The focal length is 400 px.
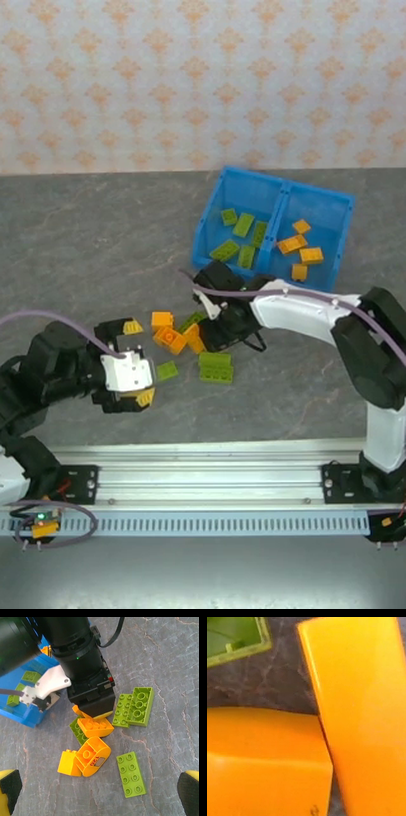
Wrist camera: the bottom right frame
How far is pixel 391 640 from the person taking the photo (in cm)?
6.9

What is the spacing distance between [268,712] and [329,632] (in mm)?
29

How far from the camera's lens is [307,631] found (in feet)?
0.223

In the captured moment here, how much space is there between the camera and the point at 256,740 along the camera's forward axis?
2.56 inches

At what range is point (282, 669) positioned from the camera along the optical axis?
0.099m

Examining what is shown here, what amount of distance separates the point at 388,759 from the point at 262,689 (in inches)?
1.54

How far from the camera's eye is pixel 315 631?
0.068 metres

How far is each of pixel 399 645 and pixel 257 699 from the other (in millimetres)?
42

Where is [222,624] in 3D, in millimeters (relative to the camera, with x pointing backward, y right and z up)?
(-93, -20, 22)

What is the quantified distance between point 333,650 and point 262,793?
2.7 centimetres

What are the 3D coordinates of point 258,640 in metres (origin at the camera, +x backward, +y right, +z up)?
(-0.094, -0.012, 0.018)

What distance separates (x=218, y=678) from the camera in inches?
3.87

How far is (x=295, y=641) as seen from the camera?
0.319ft

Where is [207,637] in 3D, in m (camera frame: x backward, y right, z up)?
(-0.094, -0.024, 0.019)

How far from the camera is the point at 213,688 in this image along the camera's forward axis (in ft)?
0.324

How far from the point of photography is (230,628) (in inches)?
3.69
